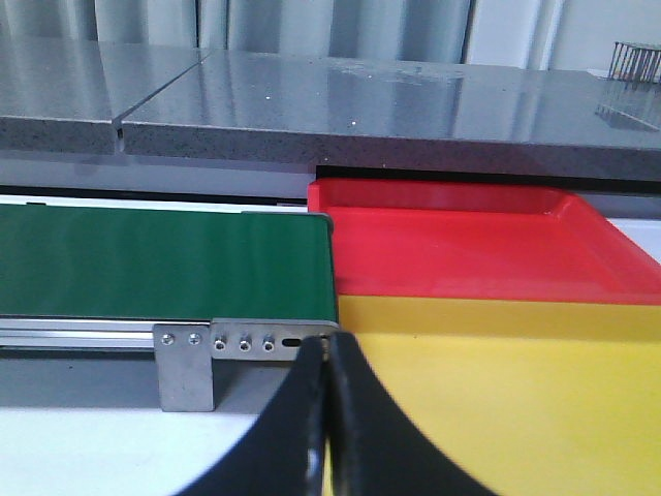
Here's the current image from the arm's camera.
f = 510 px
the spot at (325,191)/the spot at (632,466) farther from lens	The spot at (325,191)
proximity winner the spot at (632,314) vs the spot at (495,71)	The spot at (632,314)
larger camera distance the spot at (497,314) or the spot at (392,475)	The spot at (497,314)
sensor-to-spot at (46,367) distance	360 mm
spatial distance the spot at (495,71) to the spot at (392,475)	1111 mm
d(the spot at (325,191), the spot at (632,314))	339 mm
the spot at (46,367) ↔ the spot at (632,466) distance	386 mm
